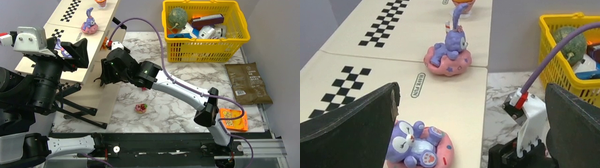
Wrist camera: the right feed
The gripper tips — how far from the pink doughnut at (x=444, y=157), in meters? 0.126m.
